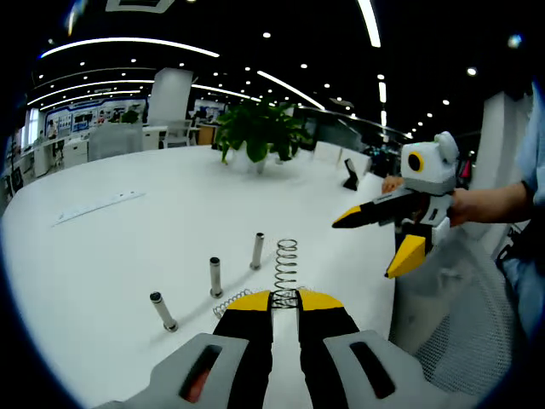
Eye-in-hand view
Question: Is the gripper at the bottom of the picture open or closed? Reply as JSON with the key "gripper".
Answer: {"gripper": "closed"}

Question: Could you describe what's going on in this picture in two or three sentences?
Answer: A gripper with yellow-tipped fingers is at a white table, with a coiled metal spring upright at its fingertips and three small metal pins standing nearby. On the right, a person's arm is next to a second white, black and yellow gripper. Behind the table is a large office-like room with a dark ceiling and bright strip lights.

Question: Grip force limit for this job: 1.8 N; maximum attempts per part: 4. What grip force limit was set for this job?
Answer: 1.8 N

Question: At what distance from the camera does the spring located at (x=287, y=261) appear? A rough figure will do. Tell me briefly.
Answer: Somewhere near 0.3 metres.

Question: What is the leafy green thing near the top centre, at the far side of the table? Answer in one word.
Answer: Plant

